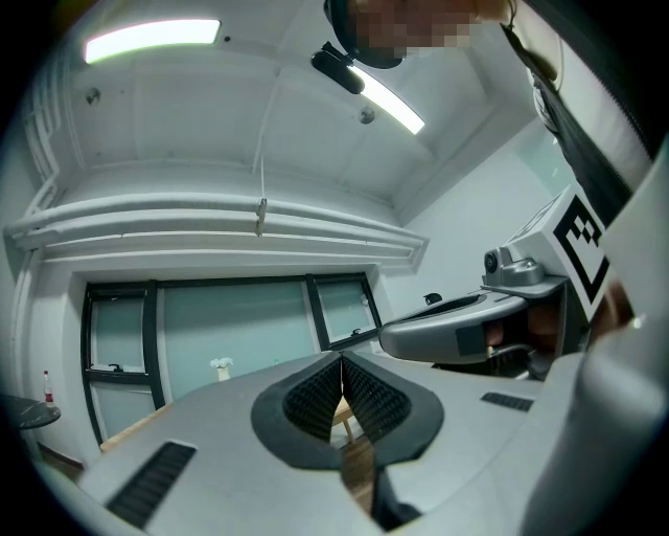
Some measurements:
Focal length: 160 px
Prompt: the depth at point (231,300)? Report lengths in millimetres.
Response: Its depth is about 1442 millimetres.

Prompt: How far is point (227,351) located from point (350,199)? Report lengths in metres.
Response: The distance is about 2.680 metres.

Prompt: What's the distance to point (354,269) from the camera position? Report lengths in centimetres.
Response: About 228.1 centimetres from the camera.

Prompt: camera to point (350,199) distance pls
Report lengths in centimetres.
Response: I'd say 252.3 centimetres.

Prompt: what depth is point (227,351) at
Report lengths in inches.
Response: Estimated at 48.6 inches.

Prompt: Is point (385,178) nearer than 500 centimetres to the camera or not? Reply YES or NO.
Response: YES.

